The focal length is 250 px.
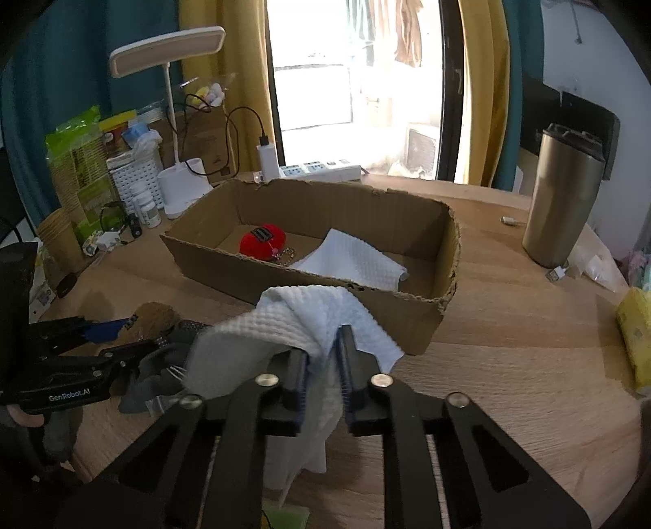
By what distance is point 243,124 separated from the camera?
512mm

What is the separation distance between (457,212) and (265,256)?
275 millimetres

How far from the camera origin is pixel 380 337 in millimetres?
127

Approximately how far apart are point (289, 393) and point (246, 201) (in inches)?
10.81

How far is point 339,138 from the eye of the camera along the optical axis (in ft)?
6.362

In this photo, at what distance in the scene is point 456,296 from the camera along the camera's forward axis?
209 mm

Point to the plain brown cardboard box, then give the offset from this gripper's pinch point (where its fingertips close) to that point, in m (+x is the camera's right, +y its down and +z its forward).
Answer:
(407, 321), offset (0.050, -0.003, 0.012)

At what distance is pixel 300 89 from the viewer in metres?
1.576

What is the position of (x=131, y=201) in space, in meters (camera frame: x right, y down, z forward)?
(-0.377, -0.127, 0.378)

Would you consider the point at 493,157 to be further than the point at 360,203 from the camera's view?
Yes

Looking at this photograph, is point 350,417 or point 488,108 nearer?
point 350,417

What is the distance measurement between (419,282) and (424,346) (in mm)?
77

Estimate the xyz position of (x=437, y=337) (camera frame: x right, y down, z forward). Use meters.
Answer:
(0.092, 0.057, 0.179)

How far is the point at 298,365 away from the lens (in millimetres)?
85

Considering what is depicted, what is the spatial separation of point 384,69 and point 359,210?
5.066 ft

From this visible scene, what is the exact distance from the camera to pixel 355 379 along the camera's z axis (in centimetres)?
7.7

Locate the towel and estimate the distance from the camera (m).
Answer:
(309, 317), 0.109 m

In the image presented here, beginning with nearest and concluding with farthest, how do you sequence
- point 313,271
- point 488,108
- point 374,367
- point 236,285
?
point 374,367, point 236,285, point 313,271, point 488,108

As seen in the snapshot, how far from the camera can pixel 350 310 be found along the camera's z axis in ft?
0.398
